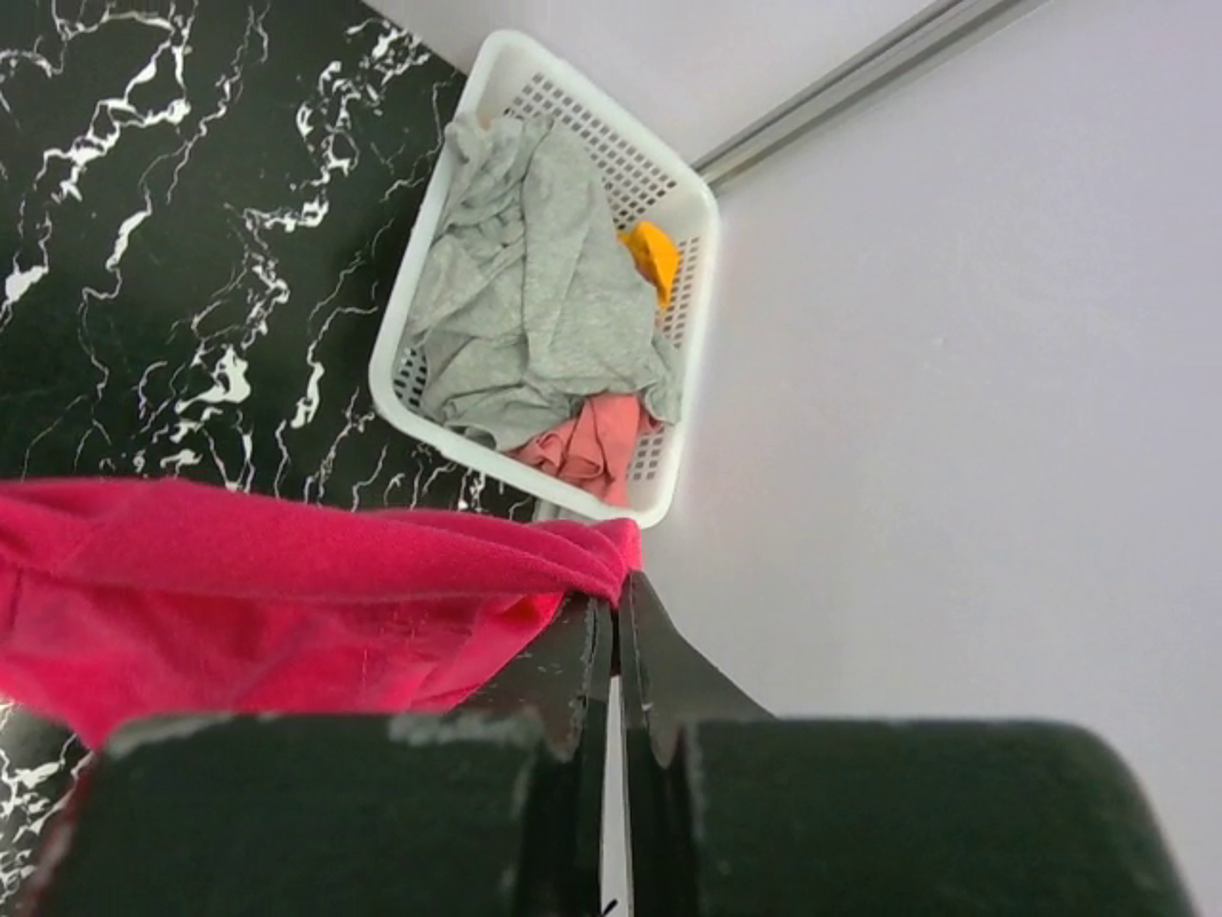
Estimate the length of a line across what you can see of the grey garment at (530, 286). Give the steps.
Physical size: about 22.8 cm
Opposite edges: (502, 120), (554, 425)
Size in pixels = sqrt((554 - 502)^2 + (425 - 120)^2) = 309 px
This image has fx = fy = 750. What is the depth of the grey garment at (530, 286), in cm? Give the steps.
Depth = focal length * physical size / size in pixels = 750 * 22.8 / 309 = 55.3 cm
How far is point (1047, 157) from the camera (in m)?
0.447
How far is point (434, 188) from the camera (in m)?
0.515
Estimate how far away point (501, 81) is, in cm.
59.5
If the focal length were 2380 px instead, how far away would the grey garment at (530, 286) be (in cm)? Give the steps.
Depth = focal length * physical size / size in pixels = 2380 * 22.8 / 309 = 175.6 cm
